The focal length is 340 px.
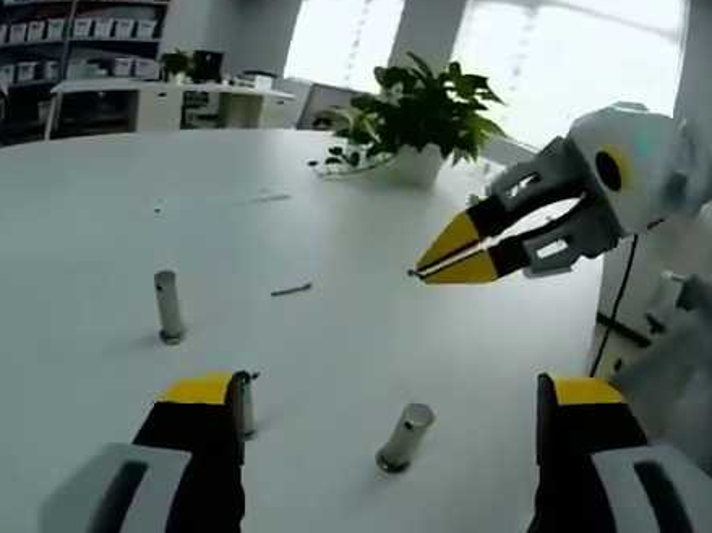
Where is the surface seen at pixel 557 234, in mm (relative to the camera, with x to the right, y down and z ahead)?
(128, -18, 192)

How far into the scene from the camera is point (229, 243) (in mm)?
446

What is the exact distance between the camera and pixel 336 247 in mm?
513

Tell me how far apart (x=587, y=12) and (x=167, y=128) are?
11.339 ft

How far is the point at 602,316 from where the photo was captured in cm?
196.0

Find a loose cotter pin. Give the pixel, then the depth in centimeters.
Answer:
(292, 292), 39.1 centimeters

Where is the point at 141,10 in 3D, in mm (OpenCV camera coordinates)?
(-3148, -3412, 3087)

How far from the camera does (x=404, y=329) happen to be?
37.6 cm

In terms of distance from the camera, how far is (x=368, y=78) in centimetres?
301.7

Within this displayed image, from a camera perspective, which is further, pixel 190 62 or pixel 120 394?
pixel 190 62

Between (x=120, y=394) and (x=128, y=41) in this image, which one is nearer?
(x=120, y=394)

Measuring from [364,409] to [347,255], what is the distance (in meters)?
0.264

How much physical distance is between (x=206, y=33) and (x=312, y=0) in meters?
1.913

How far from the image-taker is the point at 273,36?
387.4 cm

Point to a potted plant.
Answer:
(411, 125)

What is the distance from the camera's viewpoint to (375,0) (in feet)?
9.005

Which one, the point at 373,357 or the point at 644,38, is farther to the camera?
the point at 644,38

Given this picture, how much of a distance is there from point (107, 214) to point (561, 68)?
265.4 cm

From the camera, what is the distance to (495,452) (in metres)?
0.245
